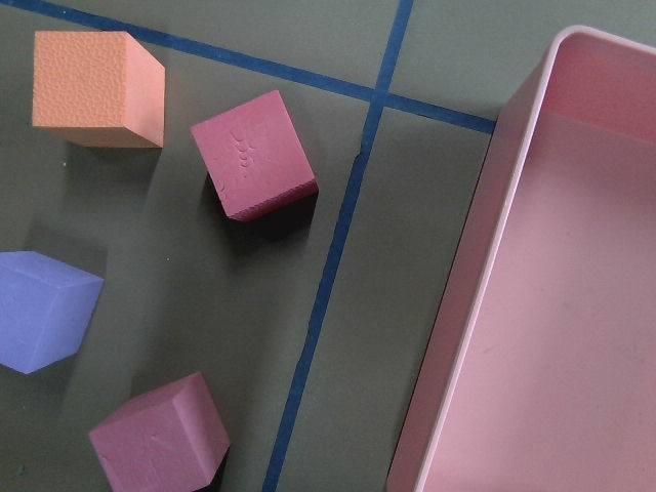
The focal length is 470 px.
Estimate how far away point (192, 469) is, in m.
0.297
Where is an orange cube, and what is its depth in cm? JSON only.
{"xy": [98, 82], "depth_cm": 29.6}
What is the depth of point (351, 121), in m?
0.350
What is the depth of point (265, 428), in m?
0.355
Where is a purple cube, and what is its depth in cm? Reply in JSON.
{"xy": [48, 297], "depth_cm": 29.8}
